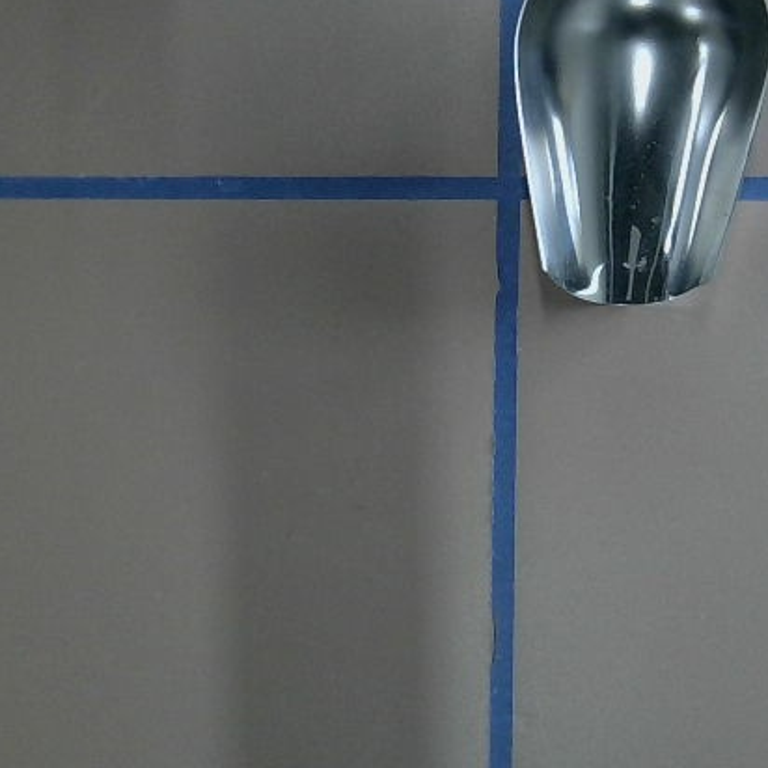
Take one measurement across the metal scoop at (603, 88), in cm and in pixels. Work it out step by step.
Actual size: about 9.3 cm
Edge pixels: (517, 88), (763, 88)
Size in pixels = 763 - 517 = 246 px
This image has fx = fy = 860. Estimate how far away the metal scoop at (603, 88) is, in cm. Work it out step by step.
Depth = focal length * actual size / size in pixels = 860 * 9.3 / 246 = 32.5 cm
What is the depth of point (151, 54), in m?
0.377
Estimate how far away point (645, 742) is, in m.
0.365
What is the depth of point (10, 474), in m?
0.381
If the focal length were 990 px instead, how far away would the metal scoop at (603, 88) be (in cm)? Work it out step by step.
Depth = focal length * actual size / size in pixels = 990 * 9.3 / 246 = 37.4 cm
